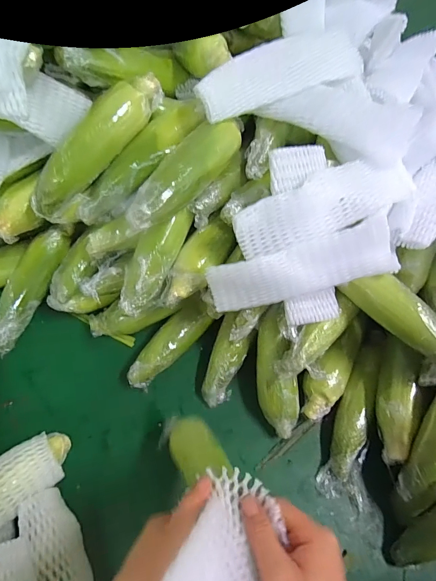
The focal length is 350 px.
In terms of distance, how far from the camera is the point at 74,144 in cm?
42.1

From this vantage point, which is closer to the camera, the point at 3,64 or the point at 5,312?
the point at 3,64

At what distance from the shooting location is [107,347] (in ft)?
1.783

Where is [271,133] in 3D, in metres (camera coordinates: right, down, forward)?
(0.072, -0.211, 0.469)

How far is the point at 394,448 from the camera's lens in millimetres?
455

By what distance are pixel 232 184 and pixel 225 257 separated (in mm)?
100

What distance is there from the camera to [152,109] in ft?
1.531

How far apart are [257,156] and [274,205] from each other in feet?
0.352

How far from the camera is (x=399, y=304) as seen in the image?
422 mm

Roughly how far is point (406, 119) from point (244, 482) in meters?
0.437

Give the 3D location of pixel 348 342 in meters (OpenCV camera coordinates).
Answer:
(0.198, 0.080, 0.529)

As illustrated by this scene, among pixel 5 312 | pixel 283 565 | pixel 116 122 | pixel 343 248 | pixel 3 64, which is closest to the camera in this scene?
pixel 283 565

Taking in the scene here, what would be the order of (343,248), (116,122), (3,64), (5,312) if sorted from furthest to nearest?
(5,312)
(116,122)
(343,248)
(3,64)

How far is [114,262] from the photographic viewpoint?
0.516 metres

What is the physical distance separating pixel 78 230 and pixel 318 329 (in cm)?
39.1

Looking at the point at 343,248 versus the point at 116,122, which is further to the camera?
the point at 116,122

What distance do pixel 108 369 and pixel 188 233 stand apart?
0.798 feet

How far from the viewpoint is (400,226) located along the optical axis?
0.432 m

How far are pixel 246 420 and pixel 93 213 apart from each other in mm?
371

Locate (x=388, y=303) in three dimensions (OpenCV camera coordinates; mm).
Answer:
(210, 16, 428)

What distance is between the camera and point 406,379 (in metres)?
0.466

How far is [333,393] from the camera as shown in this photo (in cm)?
50.1

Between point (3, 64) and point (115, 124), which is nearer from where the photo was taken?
point (3, 64)
